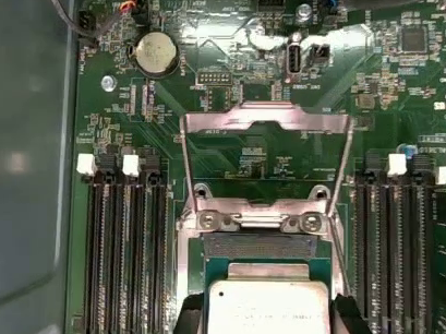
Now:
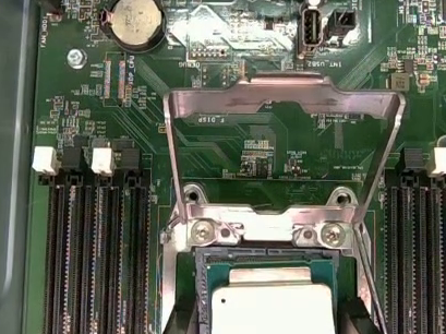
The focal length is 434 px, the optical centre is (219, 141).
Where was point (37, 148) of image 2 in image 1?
[80, 155]
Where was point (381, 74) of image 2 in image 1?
[352, 95]
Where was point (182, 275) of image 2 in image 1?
[193, 255]
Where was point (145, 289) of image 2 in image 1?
[164, 267]
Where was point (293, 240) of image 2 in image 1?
[281, 227]
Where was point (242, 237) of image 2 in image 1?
[240, 224]
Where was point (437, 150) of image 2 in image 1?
[392, 156]
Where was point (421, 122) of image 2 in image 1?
[384, 133]
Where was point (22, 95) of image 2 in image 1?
[66, 113]
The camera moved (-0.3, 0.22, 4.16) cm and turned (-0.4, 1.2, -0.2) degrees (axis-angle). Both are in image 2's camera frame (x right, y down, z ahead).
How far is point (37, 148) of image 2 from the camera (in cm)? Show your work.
Match in image 1: (80, 155)
Lens distortion: small
With the camera's turn undone = (80, 155) rotated by (0.4, -1.2, 0.2) degrees = (70, 152)
Shift in x = 70 - 37 = 33 px
Pixels from centre = 70 - 219 = -149 px
Depth = (focal length * move right - pixels from centre * move ahead) / shift = (434 * (-0.3) - (-149) * 4.16) / 33 = (-130.2 - (-619.84)) / 33 = 489.64 / 33 = 14.8 cm
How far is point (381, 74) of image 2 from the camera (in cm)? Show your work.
Match in image 1: (352, 95)
Lens distortion: small
With the camera's turn undone = (352, 95) rotated by (0.4, -1.2, 0.2) degrees = (342, 93)
Shift in x = 342 - 381 = -39 px
Pixels from centre = 342 - 219 = 123 px
Depth = (focal length * move right - pixels from centre * move ahead) / shift = (434 * (-0.3) - 123 * 4.16) / (-39) = (-130.2 - 511.68) / (-39) = -641.88 / (-39) = 16.5 cm
